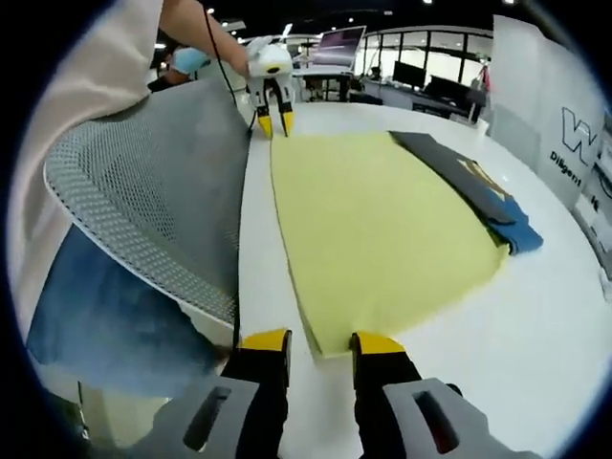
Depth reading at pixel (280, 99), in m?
0.31 meters
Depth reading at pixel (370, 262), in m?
0.16 meters
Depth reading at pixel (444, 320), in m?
0.12 meters
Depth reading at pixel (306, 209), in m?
0.20 meters
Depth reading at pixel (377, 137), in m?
0.36 meters
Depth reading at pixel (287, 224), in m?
0.19 meters
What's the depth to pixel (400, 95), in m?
1.76 meters
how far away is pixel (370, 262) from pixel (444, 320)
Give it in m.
0.08 meters
